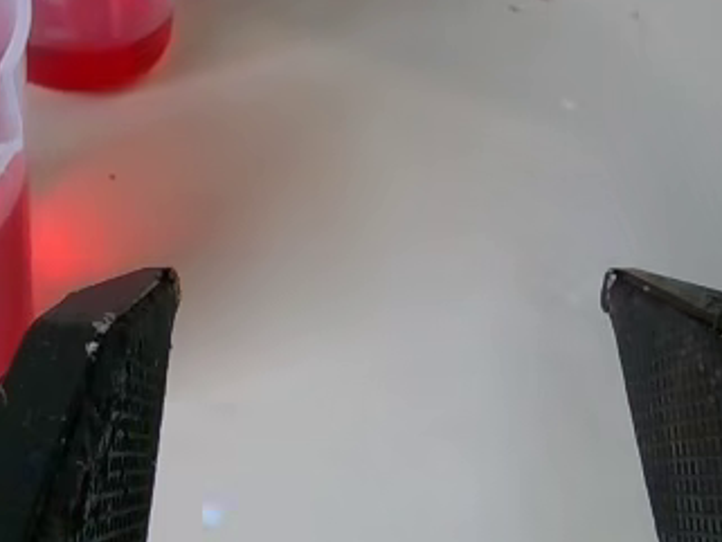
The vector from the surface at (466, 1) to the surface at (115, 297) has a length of 31.7cm.
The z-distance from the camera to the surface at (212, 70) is 30.9cm.
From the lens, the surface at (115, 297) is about 8.4cm away.
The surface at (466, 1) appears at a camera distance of 37.1cm.
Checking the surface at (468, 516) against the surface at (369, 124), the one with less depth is the surface at (468, 516).
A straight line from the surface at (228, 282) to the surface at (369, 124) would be 8.8cm long.
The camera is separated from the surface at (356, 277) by 27.0cm.
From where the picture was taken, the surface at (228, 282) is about 25.7cm away.
